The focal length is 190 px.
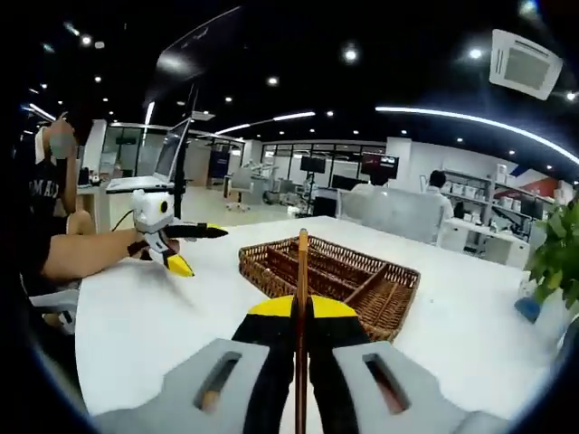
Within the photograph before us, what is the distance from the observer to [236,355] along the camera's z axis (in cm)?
5.1
